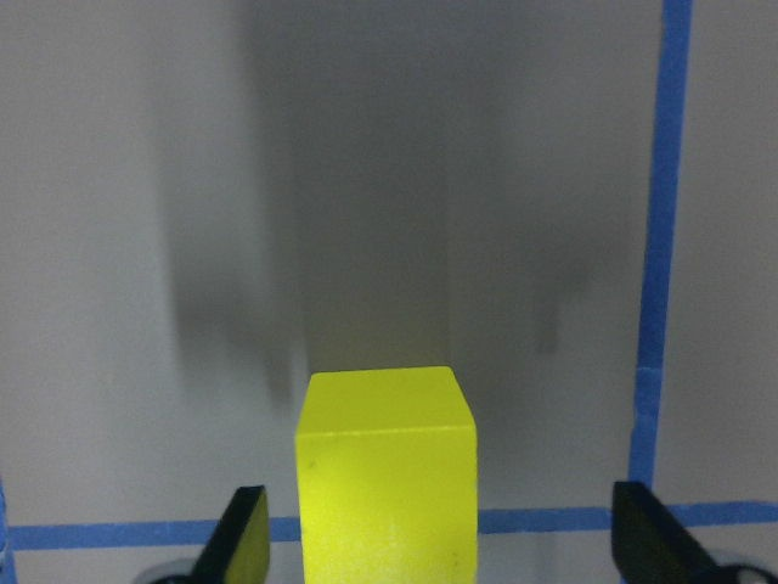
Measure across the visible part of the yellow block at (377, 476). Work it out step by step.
Physical size ≈ 4.9 cm
Edges: (299, 478), (476, 475)
Size in pixels = √((476 − 299)² + (478 − 475)²) = 177 px
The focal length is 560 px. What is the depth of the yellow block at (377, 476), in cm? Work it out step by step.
Distance = focal length × physical size / size in pixels = 560 × 4.9 / 177 = 15.5 cm
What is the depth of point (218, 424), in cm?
20.2
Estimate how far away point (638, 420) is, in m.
0.208
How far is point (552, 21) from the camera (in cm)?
18.0
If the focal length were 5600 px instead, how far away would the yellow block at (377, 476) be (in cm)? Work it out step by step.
Distance = focal length × physical size / size in pixels = 5600 × 4.9 / 177 = 155.0 cm
